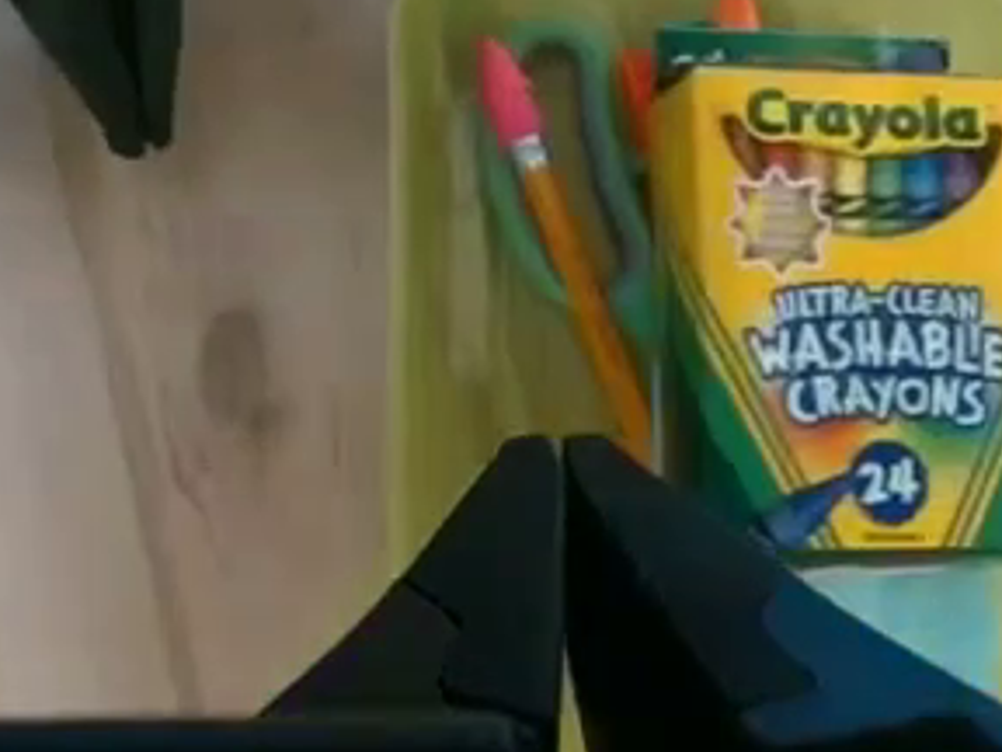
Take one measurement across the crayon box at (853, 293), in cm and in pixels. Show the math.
Real span ~ 10.1 cm
Endpoints: (847, 71), (861, 555)
Span in pixels = sqrt((861 - 847)**2 + (555 - 71)**2) = 484 px
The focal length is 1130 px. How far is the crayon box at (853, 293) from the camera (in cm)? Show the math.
Distance = focal length * real span / span in pixels = 1130 * 10.1 / 484 = 23.6 cm
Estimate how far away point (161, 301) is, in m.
0.270
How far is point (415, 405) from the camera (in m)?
0.267
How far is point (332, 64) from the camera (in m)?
0.277
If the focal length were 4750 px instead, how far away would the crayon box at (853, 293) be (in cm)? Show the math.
Distance = focal length * real span / span in pixels = 4750 * 10.1 / 484 = 99.1 cm
